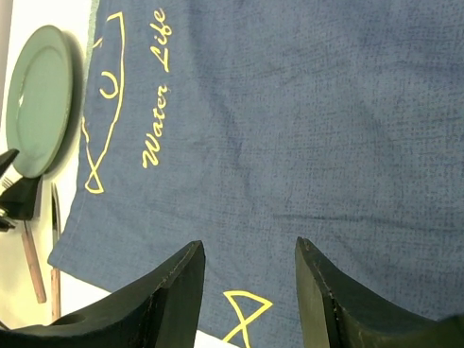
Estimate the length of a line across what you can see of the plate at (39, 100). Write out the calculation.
True size ≈ 22.0 cm
Edge pixels: (28, 177), (49, 25)
Apparent size = sqrt((49 - 28)^2 + (177 - 25)^2) = 153 px
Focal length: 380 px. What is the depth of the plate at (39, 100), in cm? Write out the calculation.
Depth = focal length * true size / apparent size = 380 * 22.0 / 153 = 54.6 cm
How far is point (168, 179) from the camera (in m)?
0.364
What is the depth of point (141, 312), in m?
0.079
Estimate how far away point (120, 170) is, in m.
0.415
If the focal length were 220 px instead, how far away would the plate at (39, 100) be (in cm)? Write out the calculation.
Depth = focal length * true size / apparent size = 220 * 22.0 / 153 = 31.6 cm
